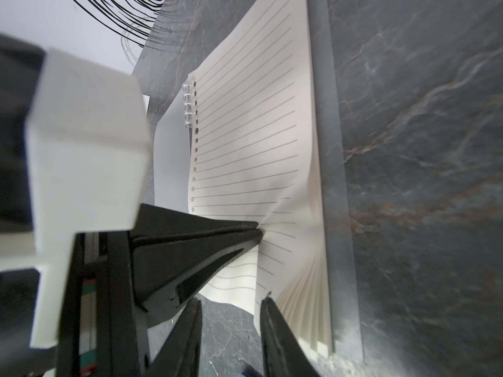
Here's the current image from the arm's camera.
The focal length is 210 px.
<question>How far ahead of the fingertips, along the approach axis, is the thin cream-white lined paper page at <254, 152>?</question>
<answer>3.3 in</answer>
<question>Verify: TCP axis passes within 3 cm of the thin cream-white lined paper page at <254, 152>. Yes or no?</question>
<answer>no</answer>
